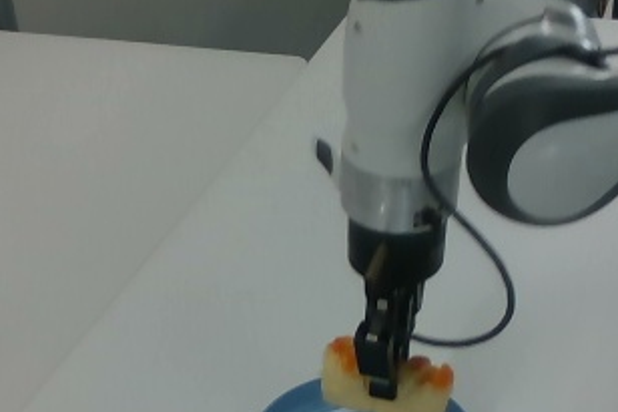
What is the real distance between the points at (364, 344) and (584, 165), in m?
0.249
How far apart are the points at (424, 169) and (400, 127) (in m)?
0.041
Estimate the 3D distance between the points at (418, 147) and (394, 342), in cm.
18.5
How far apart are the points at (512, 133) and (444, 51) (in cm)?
8.8
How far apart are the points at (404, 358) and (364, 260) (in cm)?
14.9
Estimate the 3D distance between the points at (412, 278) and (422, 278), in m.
0.009
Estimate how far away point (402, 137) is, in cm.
82.3
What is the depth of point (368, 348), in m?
0.922
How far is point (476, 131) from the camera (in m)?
0.759
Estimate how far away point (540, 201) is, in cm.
74.7
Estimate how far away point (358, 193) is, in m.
0.864
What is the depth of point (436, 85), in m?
0.796
